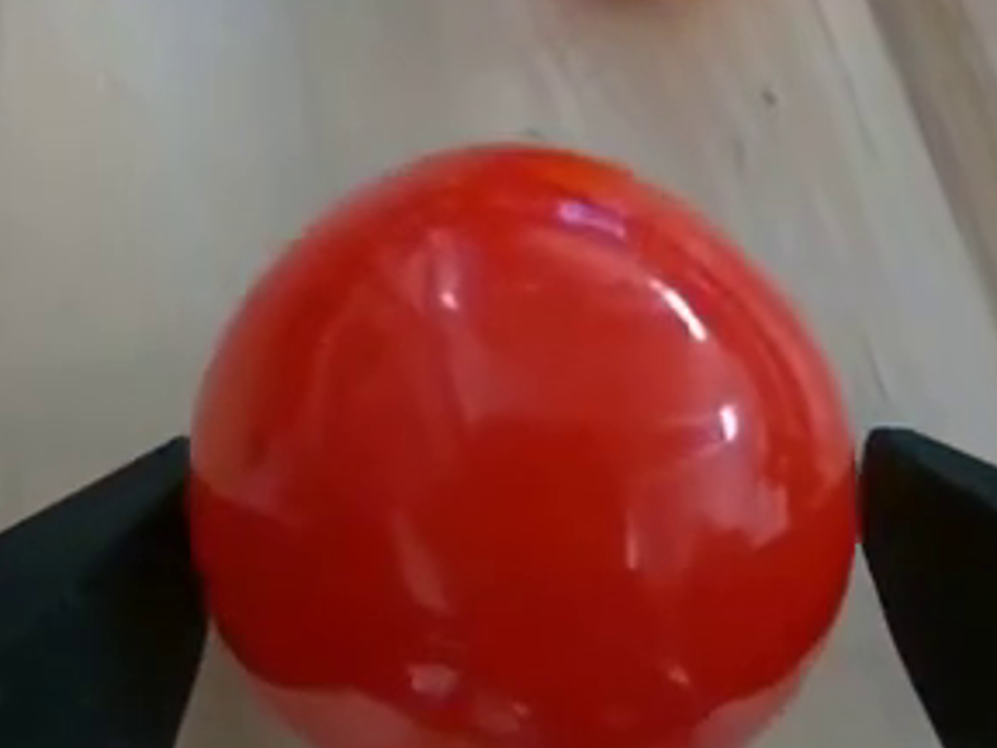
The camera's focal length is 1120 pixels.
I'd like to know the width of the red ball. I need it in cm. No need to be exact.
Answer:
5 centimetres
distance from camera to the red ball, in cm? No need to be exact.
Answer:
8 centimetres
